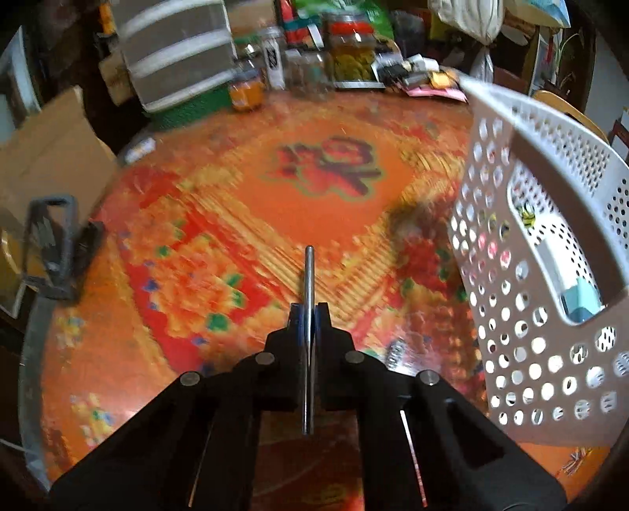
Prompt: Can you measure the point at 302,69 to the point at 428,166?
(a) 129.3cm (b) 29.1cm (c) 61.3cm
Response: (b)

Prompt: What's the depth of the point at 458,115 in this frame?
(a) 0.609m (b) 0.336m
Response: (b)

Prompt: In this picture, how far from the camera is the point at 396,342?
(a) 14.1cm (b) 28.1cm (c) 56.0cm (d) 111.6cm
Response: (a)

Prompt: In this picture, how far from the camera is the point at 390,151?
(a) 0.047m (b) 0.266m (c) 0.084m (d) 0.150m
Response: (b)

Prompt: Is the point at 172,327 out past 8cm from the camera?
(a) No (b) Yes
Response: (b)

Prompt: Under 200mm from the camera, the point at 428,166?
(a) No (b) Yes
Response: (a)

